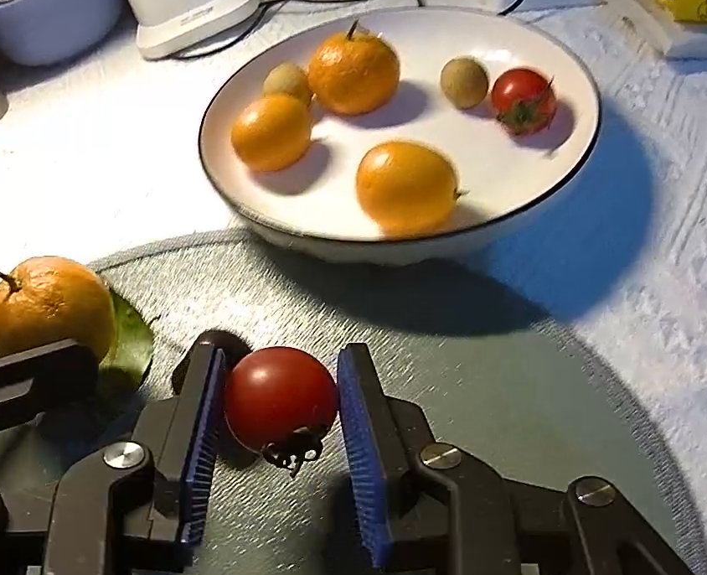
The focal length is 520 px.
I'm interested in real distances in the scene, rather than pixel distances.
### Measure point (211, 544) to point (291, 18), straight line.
About 350 mm

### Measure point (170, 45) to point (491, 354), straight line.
About 316 mm

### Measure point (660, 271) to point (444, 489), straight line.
About 139 mm

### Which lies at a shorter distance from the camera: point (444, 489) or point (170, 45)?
Point (444, 489)

